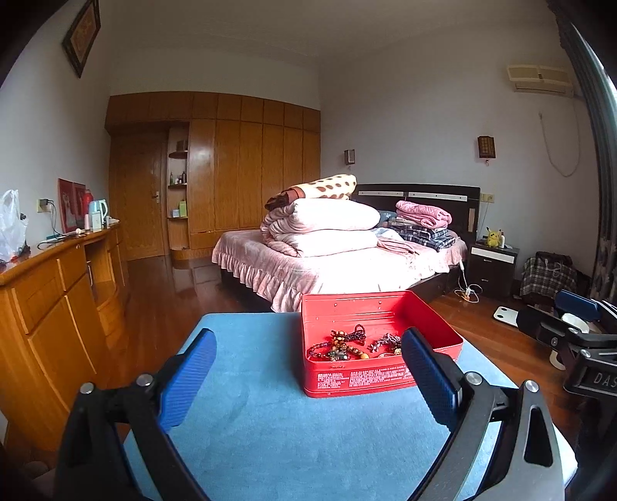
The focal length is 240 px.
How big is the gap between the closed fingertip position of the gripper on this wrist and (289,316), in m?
0.411

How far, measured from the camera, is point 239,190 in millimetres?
3288

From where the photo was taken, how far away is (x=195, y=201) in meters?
2.980

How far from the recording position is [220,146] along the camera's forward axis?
116.94 inches

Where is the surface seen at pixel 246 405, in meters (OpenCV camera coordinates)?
(-0.084, 0.195, 0.272)

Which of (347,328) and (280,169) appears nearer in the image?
(347,328)

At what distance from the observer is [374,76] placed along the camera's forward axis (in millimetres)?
2656

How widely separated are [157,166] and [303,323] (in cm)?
378.6

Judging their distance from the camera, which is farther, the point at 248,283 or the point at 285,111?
the point at 285,111

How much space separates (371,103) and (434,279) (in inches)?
108.72

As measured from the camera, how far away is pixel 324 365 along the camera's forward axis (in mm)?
276

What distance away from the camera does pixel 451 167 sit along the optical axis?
216.4 centimetres

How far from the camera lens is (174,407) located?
6.4 centimetres

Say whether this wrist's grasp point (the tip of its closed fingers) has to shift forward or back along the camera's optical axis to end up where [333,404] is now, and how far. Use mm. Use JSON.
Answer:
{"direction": "forward", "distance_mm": 149}

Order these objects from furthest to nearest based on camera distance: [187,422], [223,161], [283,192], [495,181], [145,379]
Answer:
[223,161] → [495,181] → [283,192] → [187,422] → [145,379]

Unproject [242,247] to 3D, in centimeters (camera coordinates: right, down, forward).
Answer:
(-50.4, -11.7, 176.6)

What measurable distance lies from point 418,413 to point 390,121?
337.4 centimetres

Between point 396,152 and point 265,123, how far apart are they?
204.8 centimetres

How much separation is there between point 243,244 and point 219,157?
2.025 m

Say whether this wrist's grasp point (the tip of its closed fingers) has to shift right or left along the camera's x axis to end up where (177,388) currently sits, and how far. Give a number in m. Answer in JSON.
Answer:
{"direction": "left", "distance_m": 0.049}

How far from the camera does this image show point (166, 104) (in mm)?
2325

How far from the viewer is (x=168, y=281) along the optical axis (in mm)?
2259

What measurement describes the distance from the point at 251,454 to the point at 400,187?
3.051 metres

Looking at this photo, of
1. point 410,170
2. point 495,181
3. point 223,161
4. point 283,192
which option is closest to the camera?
point 283,192

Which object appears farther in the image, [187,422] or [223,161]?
[223,161]

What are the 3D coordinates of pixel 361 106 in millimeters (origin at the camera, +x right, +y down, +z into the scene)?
(816, -2387, 2999)

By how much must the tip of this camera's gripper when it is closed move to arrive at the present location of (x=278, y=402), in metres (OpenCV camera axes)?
(-0.041, 0.157, 0.152)
